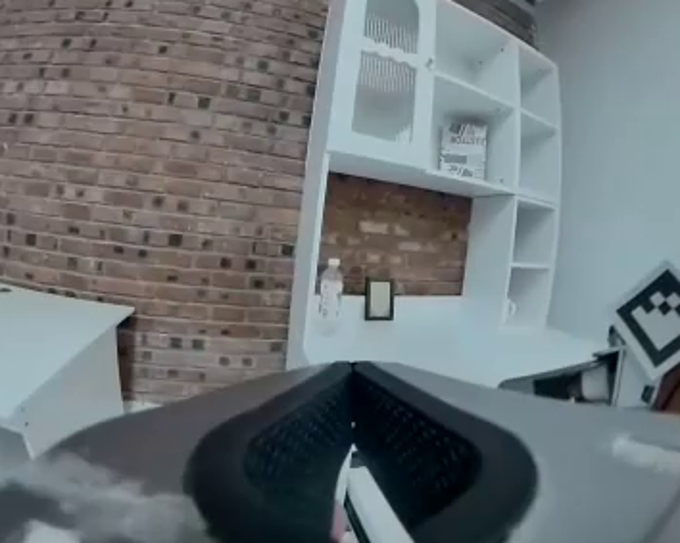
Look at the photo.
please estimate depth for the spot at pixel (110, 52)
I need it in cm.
Around 65.4 centimeters.
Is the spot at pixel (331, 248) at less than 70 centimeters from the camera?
no
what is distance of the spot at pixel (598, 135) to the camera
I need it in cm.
97.8 centimeters, roughly.
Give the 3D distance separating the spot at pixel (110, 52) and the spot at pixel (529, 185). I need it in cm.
About 172.6 centimeters, straight-line.
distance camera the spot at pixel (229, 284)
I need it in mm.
Depth: 958 millimeters.
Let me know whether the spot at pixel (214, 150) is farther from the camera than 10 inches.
yes
